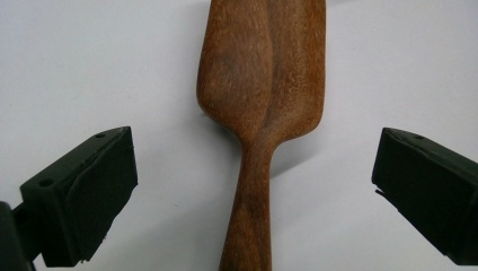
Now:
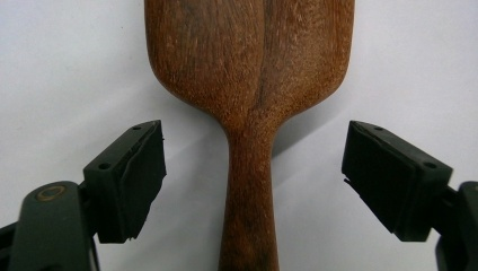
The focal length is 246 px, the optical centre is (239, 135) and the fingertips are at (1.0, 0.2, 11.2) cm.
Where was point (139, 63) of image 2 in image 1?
[180, 101]
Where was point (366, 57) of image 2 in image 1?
[334, 120]
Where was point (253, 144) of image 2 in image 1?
[259, 152]
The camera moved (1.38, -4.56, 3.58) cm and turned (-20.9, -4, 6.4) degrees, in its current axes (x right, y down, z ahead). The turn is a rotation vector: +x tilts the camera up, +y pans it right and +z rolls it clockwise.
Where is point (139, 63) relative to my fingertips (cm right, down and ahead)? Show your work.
In image 1: (180, 101)
Lens distortion: small
With the camera's turn undone = (180, 101) rotated by (20.9, 4, -6.4) degrees = (183, 9)
Shift in y = 9 − 63 = -54 px
Pixels from centre = 9 − 135 = -126 px
Depth = (focal length × move down − pixels from centre × move ahead) ÷ shift = (246 × (-4.56) − (-126) × 3.58) ÷ (-54) = (-1121.76 − (-451.08)) ÷ (-54) = -670.68 ÷ (-54) = 12.4 cm
Right of the camera = (x − centre x) × depth ÷ focal length = (139 − 239) × 12.4 ÷ 246 = -5.0 cm
Down from the camera = (y − centre y) × depth ÷ focal length = (63 − 135) × 12.4 ÷ 246 = -3.6 cm
Offset = (right, down, depth) − fingertips = (-5.0, -3.6, 12.4) − (1.0, 0.2, 11.2) = (-6.0, -3.8, 1.2) cm
Between the fingers? no
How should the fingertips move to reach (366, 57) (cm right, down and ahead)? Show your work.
In image 1: (334, 120)
Lens distortion: small
With the camera's turn undone = (334, 120) rotated by (20.9, 4, -6.4) degrees = (358, 8)
Shift in y = 8 − 57 = -49 px
Pixels from centre = 8 − 135 = -127 px
Depth = (focal length × move down − pixels from centre × move ahead) ÷ shift = (246 × (-4.56) − (-127) × 3.58) ÷ (-49) = (-1121.76 − (-454.66)) ÷ (-49) = -667.1 ÷ (-49) = 13.6 cm
Right of the camera = (x − centre x) × depth ÷ focal length = (366 − 239) × 13.6 ÷ 246 = 7.0 cm
Down from the camera = (y − centre y) × depth ÷ focal length = (57 − 135) × 13.6 ÷ 246 = -4.3 cm
Offset = (right, down, depth) − fingertips = (7.0, -4.3, 13.6) − (1.0, 0.2, 11.2) = (6.0, -4.5, 2.4) cm
Between the fingers? no
